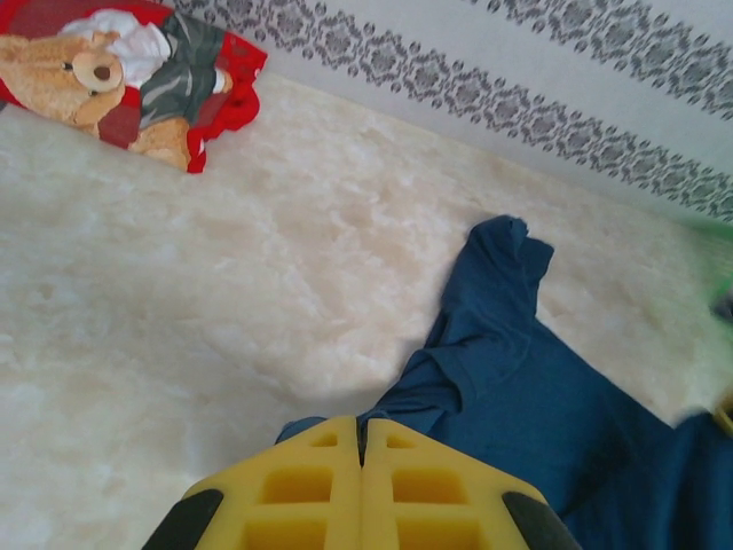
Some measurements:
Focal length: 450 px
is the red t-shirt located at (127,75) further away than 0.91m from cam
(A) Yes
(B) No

(B) No

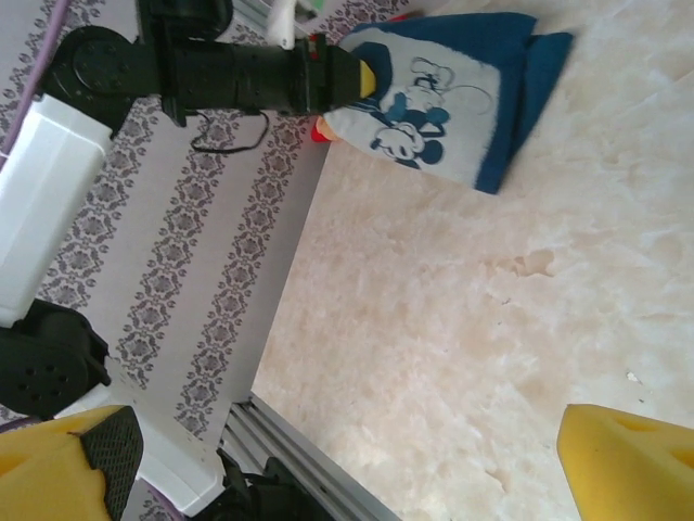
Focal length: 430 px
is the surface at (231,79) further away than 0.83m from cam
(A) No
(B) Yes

(A) No

